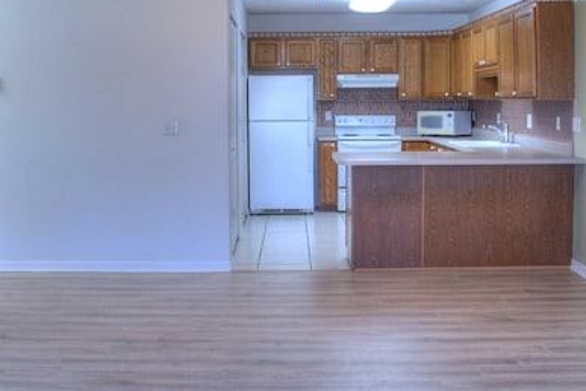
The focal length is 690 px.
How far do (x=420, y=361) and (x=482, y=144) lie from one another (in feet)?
11.9

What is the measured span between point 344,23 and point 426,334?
534 centimetres

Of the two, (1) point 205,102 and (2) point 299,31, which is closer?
(1) point 205,102

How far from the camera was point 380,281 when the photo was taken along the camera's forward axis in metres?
5.12

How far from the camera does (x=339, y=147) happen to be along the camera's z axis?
8129mm

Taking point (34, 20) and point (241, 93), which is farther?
point (241, 93)

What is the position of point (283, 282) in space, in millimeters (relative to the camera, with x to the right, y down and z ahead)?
(-69, 640, 5119)

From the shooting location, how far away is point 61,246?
5437 mm

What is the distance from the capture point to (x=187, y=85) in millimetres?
5272

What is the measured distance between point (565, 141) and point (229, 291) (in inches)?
114

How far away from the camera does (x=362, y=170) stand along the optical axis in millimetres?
5312

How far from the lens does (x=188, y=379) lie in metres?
3.32

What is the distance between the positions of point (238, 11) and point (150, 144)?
6.78 ft

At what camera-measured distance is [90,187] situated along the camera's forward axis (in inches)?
211

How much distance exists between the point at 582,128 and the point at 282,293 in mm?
2557

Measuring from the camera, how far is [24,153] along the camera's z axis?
210 inches

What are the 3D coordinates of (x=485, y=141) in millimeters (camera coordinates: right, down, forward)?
(1979, -558, 7107)

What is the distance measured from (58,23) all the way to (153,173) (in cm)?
137

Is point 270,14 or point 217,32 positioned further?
point 270,14

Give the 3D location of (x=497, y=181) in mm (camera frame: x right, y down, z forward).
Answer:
(1584, -115, 5368)

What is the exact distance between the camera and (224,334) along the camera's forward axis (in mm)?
3991
